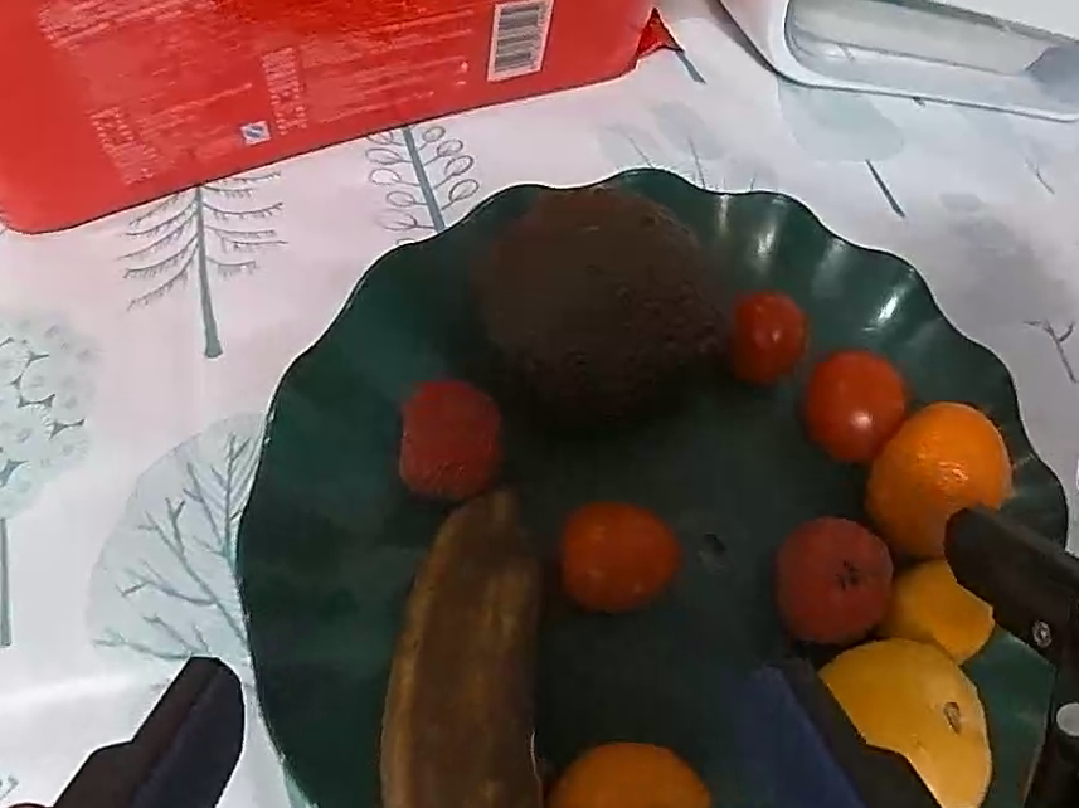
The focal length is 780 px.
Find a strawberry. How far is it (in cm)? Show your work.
Position in the image: (451, 441)
Edges: (449, 500), (455, 380)
Span in pixels = √((455 − 449)² + (500 − 380)²) = 120 px
Real span ≈ 3.1 cm
Depth = focal length × real span ÷ span in pixels = 780 × 3.1 ÷ 120 = 20.1 cm
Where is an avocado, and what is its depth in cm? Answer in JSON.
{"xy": [596, 302], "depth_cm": 18.6}
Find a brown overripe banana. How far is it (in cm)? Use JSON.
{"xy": [482, 787], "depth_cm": 14.9}
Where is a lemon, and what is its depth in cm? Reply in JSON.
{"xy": [917, 718], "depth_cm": 14.6}
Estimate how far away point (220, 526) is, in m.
0.218
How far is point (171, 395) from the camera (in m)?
0.235
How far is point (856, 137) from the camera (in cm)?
29.2
